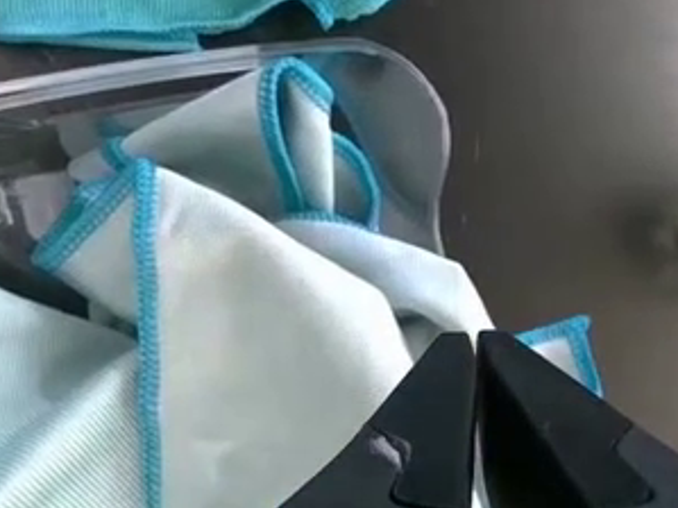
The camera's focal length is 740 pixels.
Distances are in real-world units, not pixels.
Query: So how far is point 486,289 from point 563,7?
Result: Estimated: 14.3 centimeters.
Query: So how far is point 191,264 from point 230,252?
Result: Estimated: 1.1 centimeters.
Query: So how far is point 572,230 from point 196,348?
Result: Estimated: 21.6 centimeters.
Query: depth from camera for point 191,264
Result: Looks like 19.9 centimeters.
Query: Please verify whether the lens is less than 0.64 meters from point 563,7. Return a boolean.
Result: true
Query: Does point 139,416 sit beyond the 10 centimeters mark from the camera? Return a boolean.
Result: true
